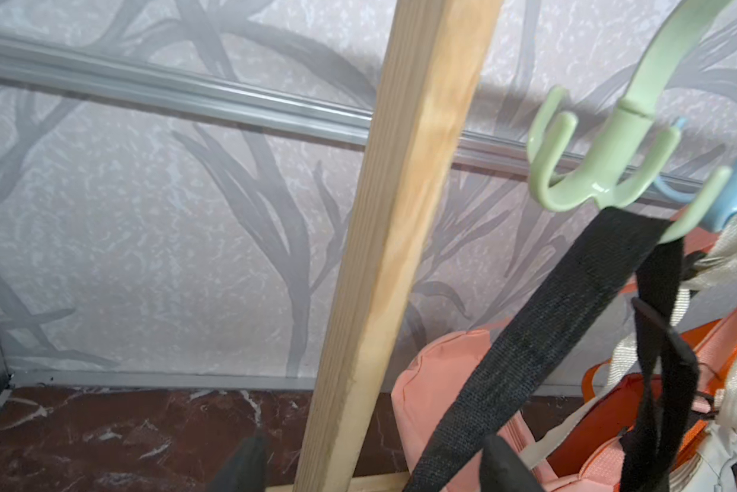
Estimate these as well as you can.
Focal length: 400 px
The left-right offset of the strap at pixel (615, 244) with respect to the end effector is 9.6 centimeters to the right.
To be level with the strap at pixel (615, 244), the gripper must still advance 7.7 centimeters.
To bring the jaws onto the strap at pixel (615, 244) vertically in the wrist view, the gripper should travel 1.1 centimeters up.
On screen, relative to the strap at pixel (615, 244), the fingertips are lower.
